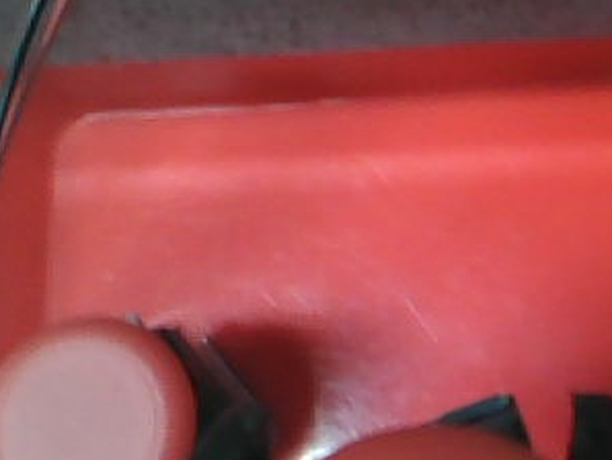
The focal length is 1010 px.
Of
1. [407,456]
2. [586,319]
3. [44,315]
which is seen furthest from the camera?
[44,315]

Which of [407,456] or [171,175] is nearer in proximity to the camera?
[407,456]

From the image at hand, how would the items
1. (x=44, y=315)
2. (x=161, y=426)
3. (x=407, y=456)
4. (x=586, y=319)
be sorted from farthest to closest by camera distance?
1. (x=44, y=315)
2. (x=586, y=319)
3. (x=161, y=426)
4. (x=407, y=456)

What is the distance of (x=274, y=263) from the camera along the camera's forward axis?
26.3cm

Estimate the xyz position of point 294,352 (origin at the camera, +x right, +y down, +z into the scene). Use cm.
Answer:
(-0.3, 3.1, 25.8)

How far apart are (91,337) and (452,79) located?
4.43 inches

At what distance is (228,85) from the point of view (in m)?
0.254

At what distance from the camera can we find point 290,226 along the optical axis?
0.265m

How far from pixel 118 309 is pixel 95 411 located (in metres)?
0.085

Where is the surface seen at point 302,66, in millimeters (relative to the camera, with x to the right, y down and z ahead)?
(-1, -38, 234)

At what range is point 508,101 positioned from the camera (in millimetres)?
261

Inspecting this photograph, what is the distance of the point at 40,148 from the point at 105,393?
10.4cm

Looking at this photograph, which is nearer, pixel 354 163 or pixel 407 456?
pixel 407 456

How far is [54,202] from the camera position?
0.274 meters

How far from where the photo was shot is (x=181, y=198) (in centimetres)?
27.0

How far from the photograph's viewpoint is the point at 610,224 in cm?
25.2

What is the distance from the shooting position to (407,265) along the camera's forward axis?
25.8cm

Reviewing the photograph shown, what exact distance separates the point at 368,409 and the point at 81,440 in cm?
8.8

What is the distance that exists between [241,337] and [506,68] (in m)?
0.095

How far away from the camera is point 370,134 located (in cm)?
26.6

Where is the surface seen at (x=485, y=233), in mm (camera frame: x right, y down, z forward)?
(46, 1, 257)

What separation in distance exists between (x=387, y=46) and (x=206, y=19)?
0.039m

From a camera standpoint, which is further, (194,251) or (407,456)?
(194,251)
